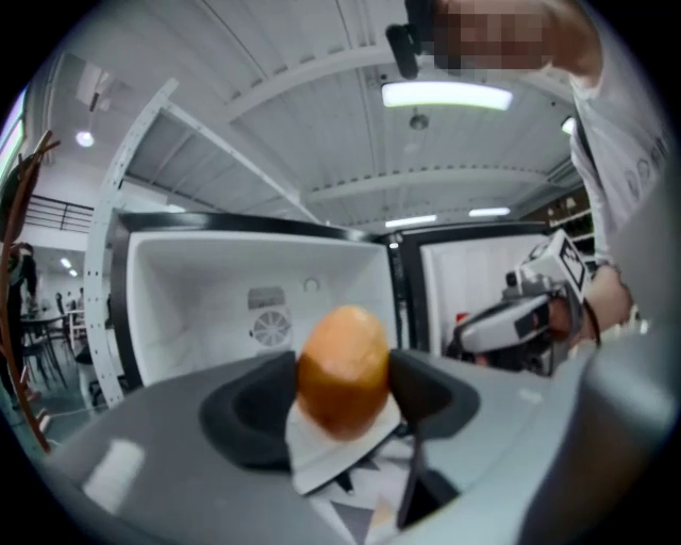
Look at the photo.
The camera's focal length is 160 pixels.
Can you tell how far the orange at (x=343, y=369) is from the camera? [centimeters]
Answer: ~7.7 centimeters.
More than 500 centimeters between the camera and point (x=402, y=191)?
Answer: No.
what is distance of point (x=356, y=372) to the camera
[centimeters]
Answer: ~7.7 centimeters.
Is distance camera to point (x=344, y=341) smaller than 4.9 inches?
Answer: Yes.
